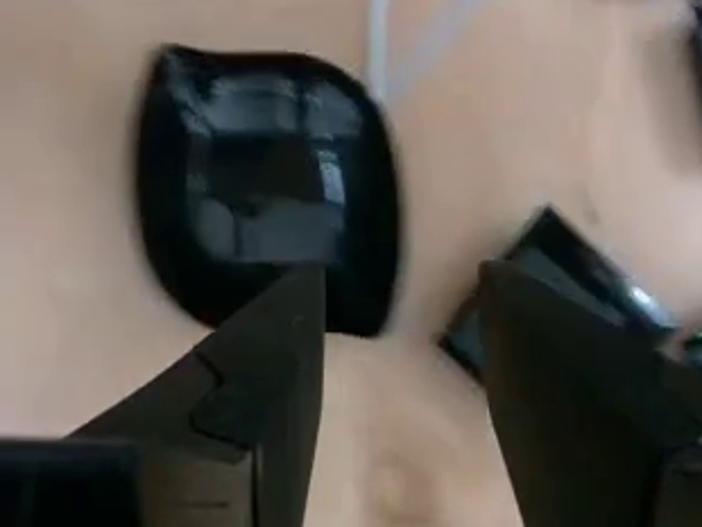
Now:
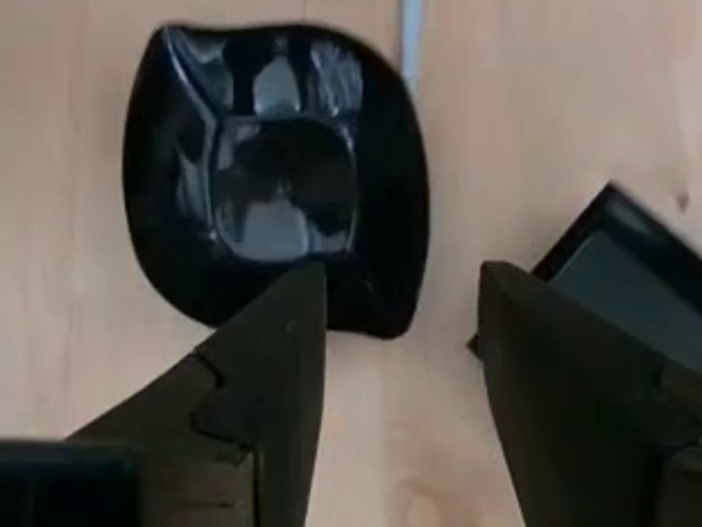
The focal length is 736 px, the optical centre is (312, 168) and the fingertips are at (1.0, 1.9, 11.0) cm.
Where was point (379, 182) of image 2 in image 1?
[359, 196]
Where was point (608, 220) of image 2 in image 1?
[541, 233]
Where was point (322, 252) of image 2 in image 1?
[313, 257]
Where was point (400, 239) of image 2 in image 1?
[377, 246]
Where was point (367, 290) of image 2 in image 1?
[350, 293]
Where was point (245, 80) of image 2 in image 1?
[237, 100]
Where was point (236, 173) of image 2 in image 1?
[232, 182]
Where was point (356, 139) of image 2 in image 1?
[338, 156]
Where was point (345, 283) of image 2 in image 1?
[337, 288]
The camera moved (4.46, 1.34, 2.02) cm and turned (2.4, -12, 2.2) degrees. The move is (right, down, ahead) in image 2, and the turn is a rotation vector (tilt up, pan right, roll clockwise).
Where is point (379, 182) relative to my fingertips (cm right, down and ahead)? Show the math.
Match in image 1: (359, 196)
Lens distortion: small
Without the rotation = (359, 196) rotated by (-2.4, 12, -2.2) degrees = (520, 224)
Disparity in x = 520 − 379 = 141 px
Pixels from centre = 520 − 312 = 208 px
Depth = (focal length × move right − pixels from centre × move ahead) / disparity = (736 × 4.46 − 208 × 2.02) / 141 = (3282.56 − 420.16) / 141 = 2862.4 / 141 = 20.3 cm
Right of the camera = (x − centre x) × depth / focal length = (379 − 312) × 20.3 / 736 = 1.8 cm
Down from the camera = (y − centre y) × depth / focal length = (182 − 168) × 20.3 / 736 = 0.4 cm
Offset = (right, down, depth) − fingertips = (1.8, 0.4, 20.3) − (1.0, 1.9, 11.0) = (0.8, -1.5, 9.3) cm
Between the fingers? no
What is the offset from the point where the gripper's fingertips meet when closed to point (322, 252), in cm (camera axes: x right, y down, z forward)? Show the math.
Match in image 1: (313, 257)
Lens distortion: small
Without the rotation = (313, 257) rotated by (-2.4, 12, -2.2) degrees = (474, 288)
Disparity in x = 474 − 322 = 152 px
Pixels from centre = 474 − 312 = 162 px
Depth = (focal length × move right − pixels from centre × move ahead) / disparity = (736 × 4.46 − 162 × 2.02) / 152 = (3282.56 − 327.24) / 152 = 2955.32 / 152 = 19.4 cm
Right of the camera = (x − centre x) × depth / focal length = (322 − 312) × 19.4 / 736 = 0.3 cm
Down from the camera = (y − centre y) × depth / focal length = (252 − 168) × 19.4 / 736 = 2.2 cm
Offset = (right, down, depth) − fingertips = (0.3, 2.2, 19.4) − (1.0, 1.9, 11.0) = (-0.7, 0.3, 8.4) cm
Between the fingers? no
